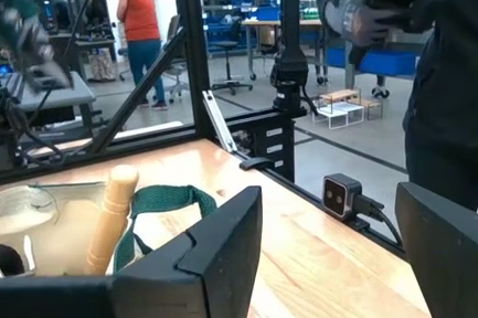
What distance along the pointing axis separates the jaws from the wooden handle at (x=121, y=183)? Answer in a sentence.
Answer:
The approach-axis offset between the TCP and the wooden handle at (x=121, y=183) is 98 millimetres.
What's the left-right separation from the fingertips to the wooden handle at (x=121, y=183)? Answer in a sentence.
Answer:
The off-center distance of the wooden handle at (x=121, y=183) from the gripper centerline is 116 millimetres left.
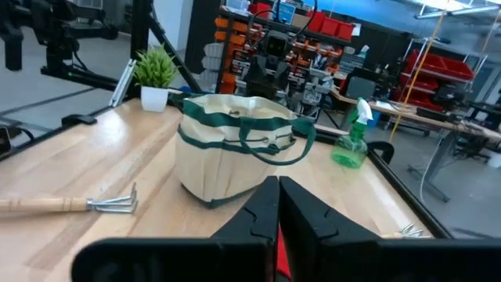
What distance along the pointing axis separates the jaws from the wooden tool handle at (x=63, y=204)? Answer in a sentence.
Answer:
The approach-axis offset between the TCP and the wooden tool handle at (x=63, y=204) is 168 millimetres.
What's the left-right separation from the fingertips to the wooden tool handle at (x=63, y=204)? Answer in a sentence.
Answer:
The off-center distance of the wooden tool handle at (x=63, y=204) from the gripper centerline is 246 millimetres left.
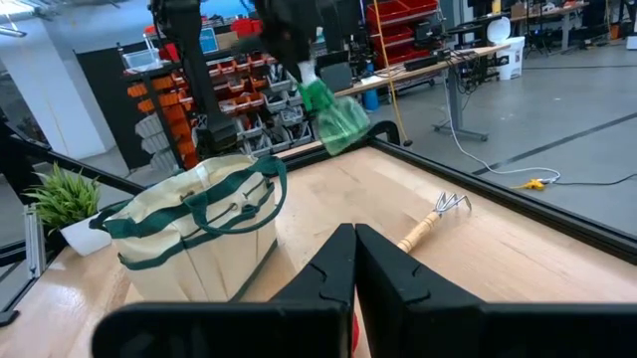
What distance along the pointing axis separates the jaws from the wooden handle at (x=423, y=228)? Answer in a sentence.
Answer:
The approach-axis offset between the TCP and the wooden handle at (x=423, y=228) is 274 millimetres.
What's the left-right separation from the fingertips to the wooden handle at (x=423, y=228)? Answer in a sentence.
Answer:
The off-center distance of the wooden handle at (x=423, y=228) from the gripper centerline is 124 millimetres right.
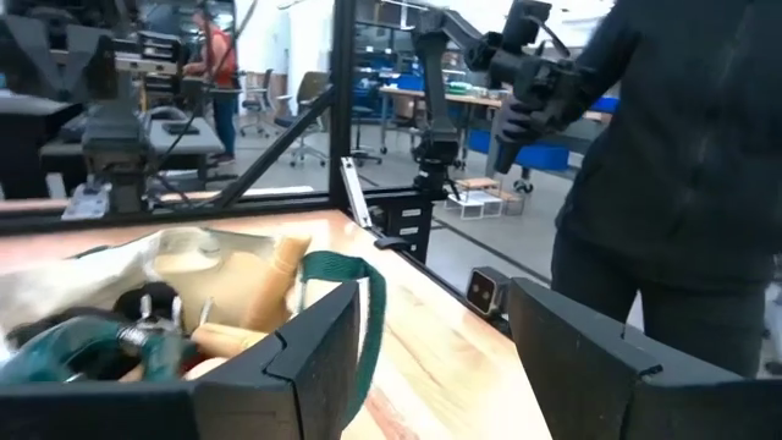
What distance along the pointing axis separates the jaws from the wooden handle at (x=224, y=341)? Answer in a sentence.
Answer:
The approach-axis offset between the TCP and the wooden handle at (x=224, y=341) is 66 millimetres.
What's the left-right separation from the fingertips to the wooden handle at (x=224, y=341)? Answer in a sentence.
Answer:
The off-center distance of the wooden handle at (x=224, y=341) from the gripper centerline is 95 millimetres left.
